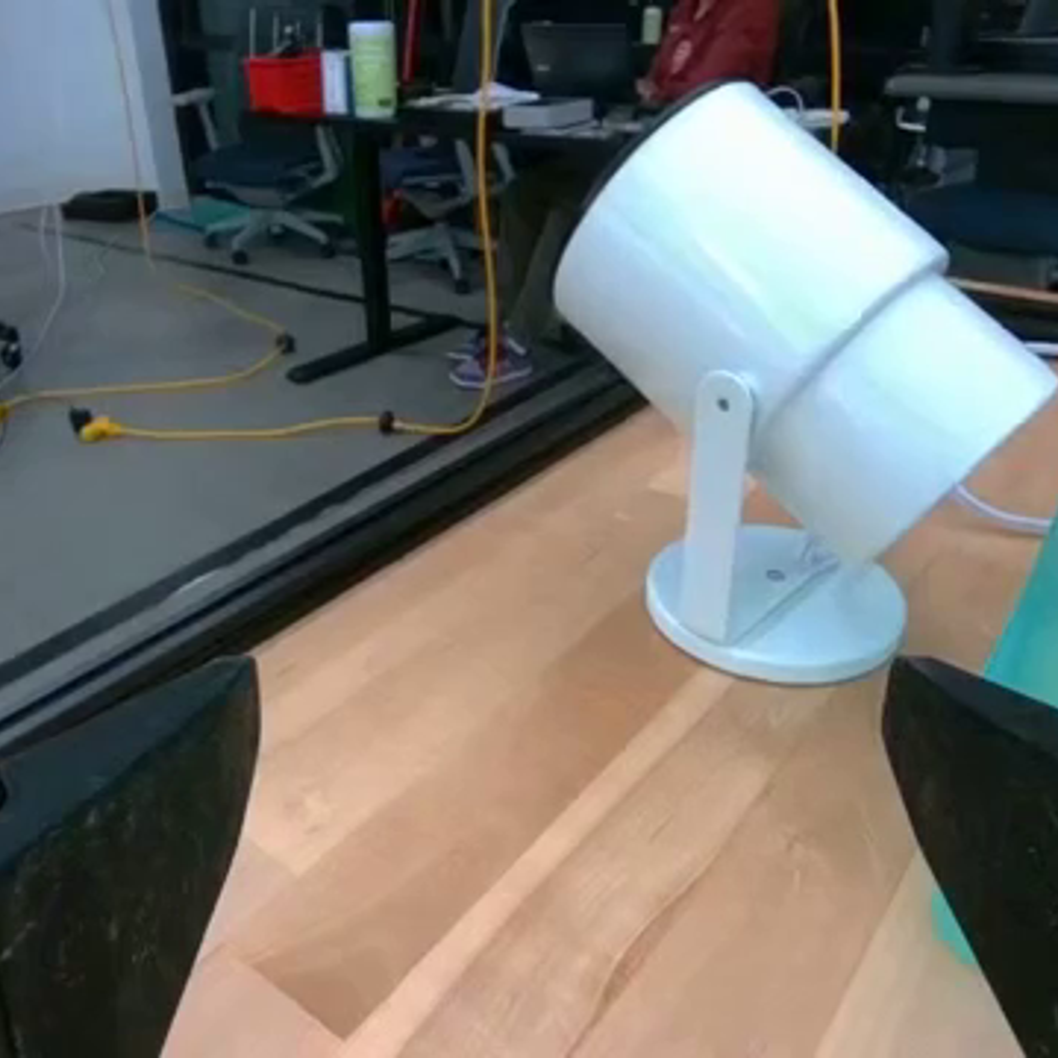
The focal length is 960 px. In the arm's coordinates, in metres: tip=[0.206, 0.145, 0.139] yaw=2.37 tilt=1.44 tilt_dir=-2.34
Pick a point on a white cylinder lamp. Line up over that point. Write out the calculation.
White cylinder lamp: at (794, 324)
Spot straight below the gripper: below the image
Error right in the image ~ 0.083 m
Error up in the image ~ 0.207 m
Image right, in the arm's axes = (cos(yaw), sin(yaw)) = (cos(2.37), sin(2.37)) = (-0.717, 0.697)
Image up, in the arm's axes = (-sin(yaw), cos(yaw)) = (-0.697, -0.717)
Move = error right * image right + error up * image up = 0.083 * (-0.717, 0.697) + 0.207 * (-0.697, -0.717) = (-0.204, -0.091) m
New position = tip + move = (0.206, 0.145) + (-0.204, -0.091) = (0.002, 0.054) m
Distance to move = sqrt((-0.204)**2 + (-0.091)**2) = 0.223 m
Lined up before moving (within 0.02 m)? 0.223 >= 0.02, so no
